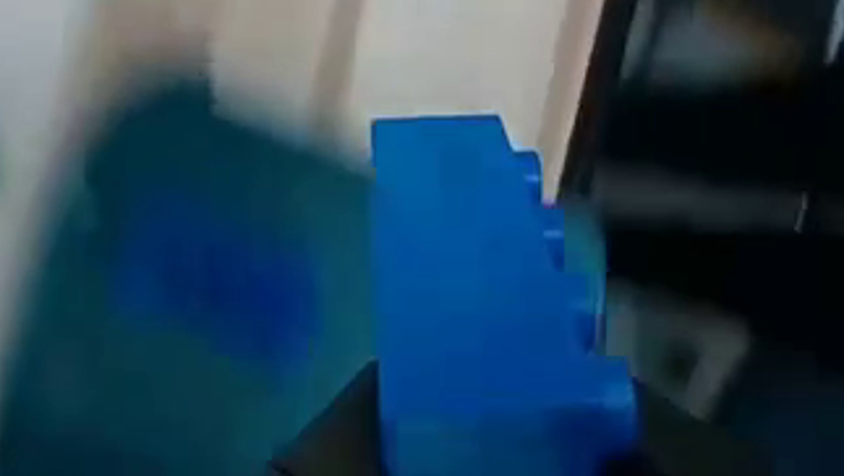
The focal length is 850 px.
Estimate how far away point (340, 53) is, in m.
0.340
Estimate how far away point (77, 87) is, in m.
0.285
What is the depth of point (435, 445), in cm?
7.8
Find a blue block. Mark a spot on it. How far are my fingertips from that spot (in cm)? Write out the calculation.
Where the fingertips would meet: pixel (483, 396), depth ≈ 11.0 cm
Blue block: pixel (505, 398), depth ≈ 7.9 cm
Forward = object depth - fingertip depth = 7.9 - 11.0 = -3.1 cm
Right of the fingertips ≈ -0.1 cm
Down from the fingertips ≈ -0.5 cm
Straight-line distance = √(forward² + right² + down²) = √((-3.1)² + (-0.1)² + (-0.5)²) = 3.1 cm
